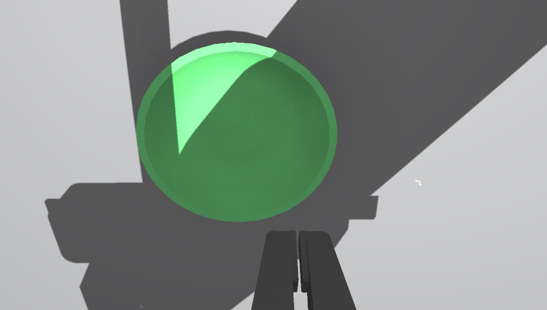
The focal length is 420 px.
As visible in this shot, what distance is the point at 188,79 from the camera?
0.161 meters

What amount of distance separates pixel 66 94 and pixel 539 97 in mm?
200

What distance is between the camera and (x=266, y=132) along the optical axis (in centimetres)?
18.0

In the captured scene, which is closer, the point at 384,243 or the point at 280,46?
the point at 280,46

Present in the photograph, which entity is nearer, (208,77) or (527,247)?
(208,77)

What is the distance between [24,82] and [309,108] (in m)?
0.114

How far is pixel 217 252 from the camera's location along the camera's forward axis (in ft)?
0.710

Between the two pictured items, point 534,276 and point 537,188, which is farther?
point 534,276

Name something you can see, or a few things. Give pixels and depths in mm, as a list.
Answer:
- bowl (236, 132): 179 mm

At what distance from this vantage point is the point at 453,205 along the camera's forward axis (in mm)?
209

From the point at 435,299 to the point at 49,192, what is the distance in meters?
0.211

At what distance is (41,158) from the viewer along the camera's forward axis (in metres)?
0.185

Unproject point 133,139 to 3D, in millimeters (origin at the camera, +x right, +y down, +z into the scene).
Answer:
(-60, -7, 183)

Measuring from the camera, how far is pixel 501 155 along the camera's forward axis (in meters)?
0.197

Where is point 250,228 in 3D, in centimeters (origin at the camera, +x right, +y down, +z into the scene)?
(-1.1, 3.7, 21.0)

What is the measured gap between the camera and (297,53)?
0.552ft

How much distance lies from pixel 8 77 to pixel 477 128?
0.198 metres

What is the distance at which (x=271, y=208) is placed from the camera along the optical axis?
7.11 inches
